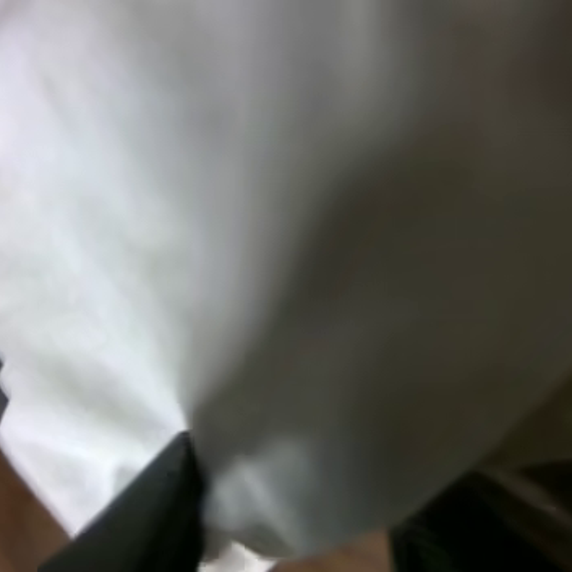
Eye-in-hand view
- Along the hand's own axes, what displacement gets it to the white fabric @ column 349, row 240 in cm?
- 0.9 cm to the right, then 4.3 cm up, then 0.3 cm forward
